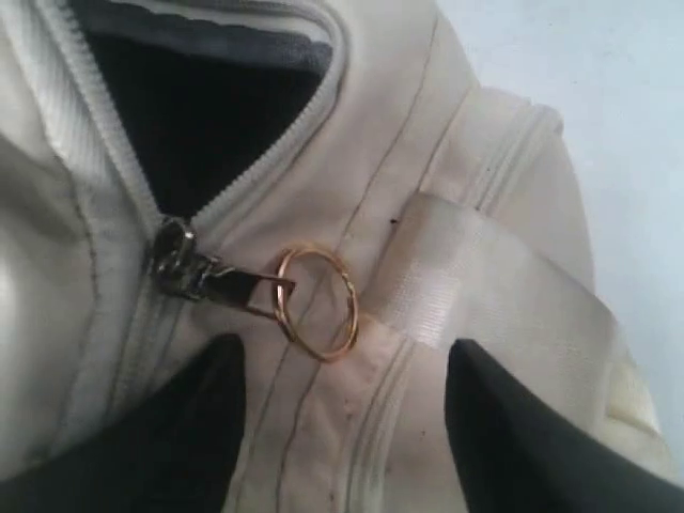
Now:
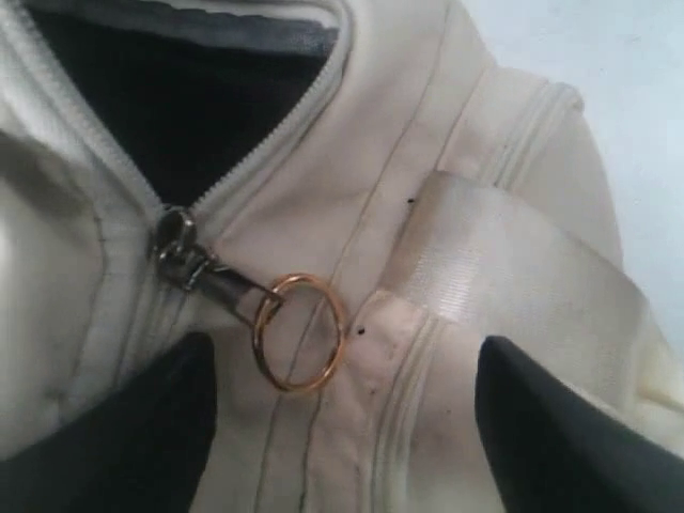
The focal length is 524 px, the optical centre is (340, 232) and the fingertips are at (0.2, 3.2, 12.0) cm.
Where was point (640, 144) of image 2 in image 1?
[609, 160]
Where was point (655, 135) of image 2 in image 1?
[623, 150]
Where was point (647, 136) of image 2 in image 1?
[615, 151]
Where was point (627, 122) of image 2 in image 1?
[597, 137]
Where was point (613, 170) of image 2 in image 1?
[582, 185]
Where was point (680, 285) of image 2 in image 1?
[641, 301]
